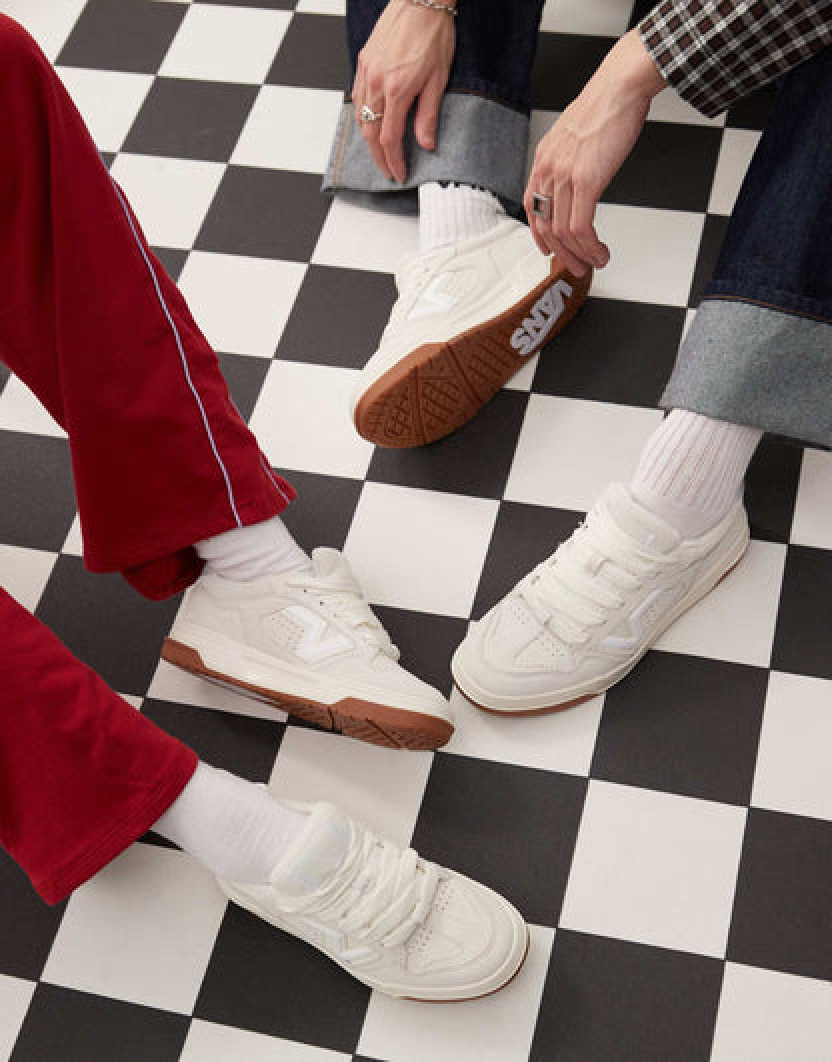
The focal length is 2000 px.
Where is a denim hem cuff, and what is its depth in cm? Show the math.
Location: (455, 157)
Edge pixels: (327, 169), (527, 143)
Span in the image = √((527 − 327)² + (169 − 143)²) = 202 px
Real span ≈ 20.4 cm
Distance from the camera = focal length × real span / span in the image = 2000 × 20.4 / 202 = 202.0 cm
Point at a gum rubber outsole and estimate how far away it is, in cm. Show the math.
Location: (329, 715)
Edge pixels: (163, 659), (445, 743)
Span in the image = √((445 − 163)² + (743 − 659)²) = 294 px
Real span ≈ 25.6 cm
Distance from the camera = focal length × real span / span in the image = 2000 × 25.6 / 294 = 174.1 cm
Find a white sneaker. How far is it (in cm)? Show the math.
Location: (389, 913)
Edge pixels: (221, 881), (521, 965)
Span in the image = √((521 − 221)² + (965 − 881)²) = 312 px
Real span ≈ 25.9 cm
Distance from the camera = focal length × real span / span in the image = 2000 × 25.9 / 312 = 166.0 cm
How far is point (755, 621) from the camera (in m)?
1.837
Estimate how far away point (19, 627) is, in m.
1.517
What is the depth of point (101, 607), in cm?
193.2
